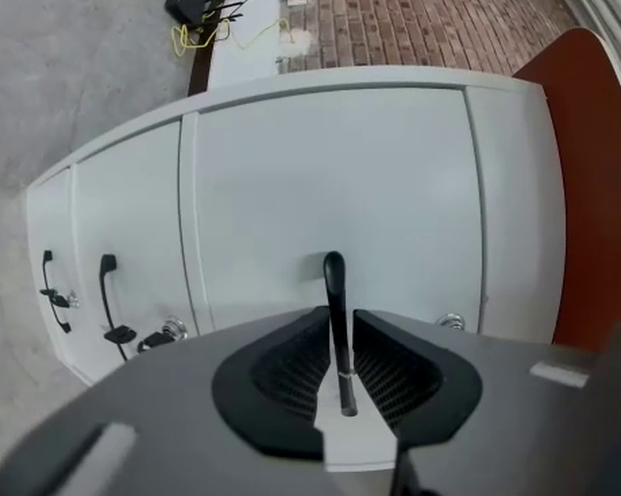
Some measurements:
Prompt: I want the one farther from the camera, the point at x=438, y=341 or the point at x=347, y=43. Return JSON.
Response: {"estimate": "point at x=347, y=43"}

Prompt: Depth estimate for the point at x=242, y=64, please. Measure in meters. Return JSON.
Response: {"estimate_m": 0.586}

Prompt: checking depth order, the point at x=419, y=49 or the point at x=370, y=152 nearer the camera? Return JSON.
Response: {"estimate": "point at x=370, y=152"}

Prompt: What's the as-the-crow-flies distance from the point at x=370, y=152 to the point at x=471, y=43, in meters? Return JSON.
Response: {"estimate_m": 1.061}

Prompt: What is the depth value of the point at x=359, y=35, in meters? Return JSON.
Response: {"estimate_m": 0.515}

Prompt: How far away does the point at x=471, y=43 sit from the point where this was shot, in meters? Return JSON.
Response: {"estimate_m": 0.423}

